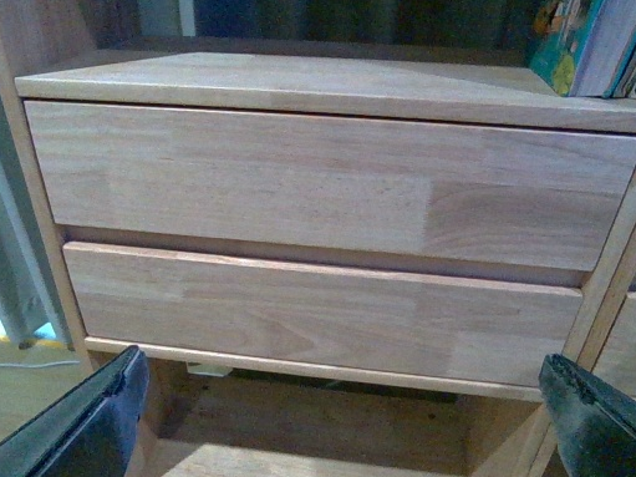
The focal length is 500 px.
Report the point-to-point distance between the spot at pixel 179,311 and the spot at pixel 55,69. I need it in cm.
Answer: 27.9
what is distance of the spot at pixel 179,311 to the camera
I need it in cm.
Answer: 55.3
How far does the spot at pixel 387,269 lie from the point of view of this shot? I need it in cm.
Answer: 50.6
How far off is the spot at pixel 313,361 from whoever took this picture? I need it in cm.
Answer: 56.4
